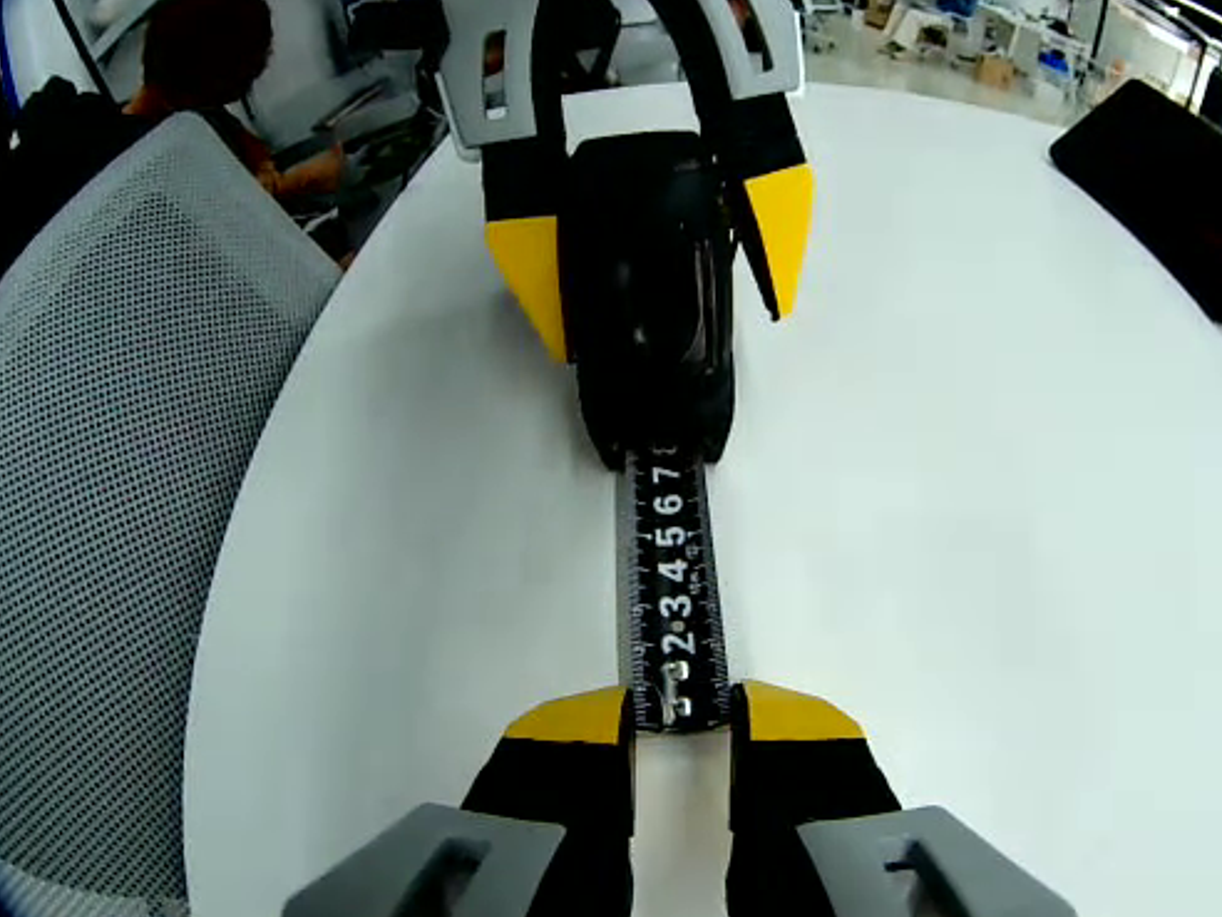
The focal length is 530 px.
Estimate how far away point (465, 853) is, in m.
0.045
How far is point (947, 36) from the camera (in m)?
2.815
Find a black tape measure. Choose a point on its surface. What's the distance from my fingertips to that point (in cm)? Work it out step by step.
Where the fingertips would meet: pixel (698, 666), depth ≈ 12.5 cm
Black tape measure: pixel (669, 565), depth ≈ 13.4 cm
Ahead = object depth - fingertip depth = 13.4 - 12.5 = 0.9 cm
Right of the fingertips ≈ -0.8 cm
Down from the fingertips ≈ -2.5 cm
Straight-line distance = √(ahead² + right² + down²) = √(0.9² + (-0.8)² + (-2.5)²) = 2.8 cm
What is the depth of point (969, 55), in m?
2.858
